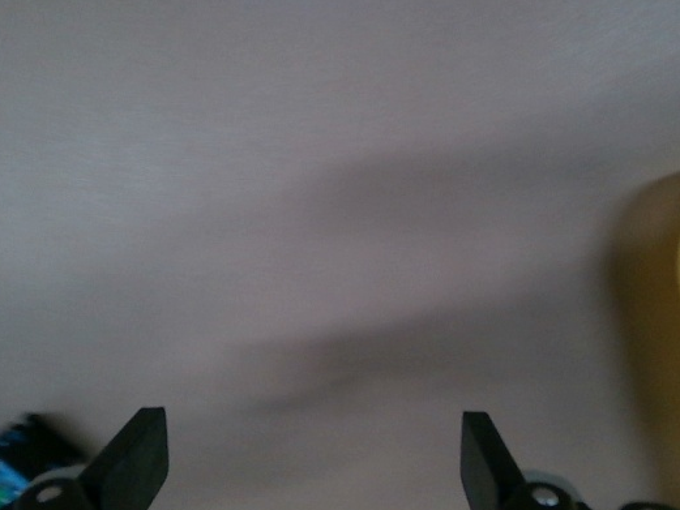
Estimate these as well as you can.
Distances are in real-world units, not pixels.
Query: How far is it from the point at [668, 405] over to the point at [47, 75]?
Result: 30.0 centimeters.
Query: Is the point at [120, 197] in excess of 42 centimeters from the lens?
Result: No.
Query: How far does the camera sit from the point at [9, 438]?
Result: 21.4 centimeters.
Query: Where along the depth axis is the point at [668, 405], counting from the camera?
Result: 22.0 centimeters.
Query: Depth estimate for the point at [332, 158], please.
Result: 20.7 centimeters.
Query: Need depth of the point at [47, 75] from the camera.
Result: 20.5 centimeters.
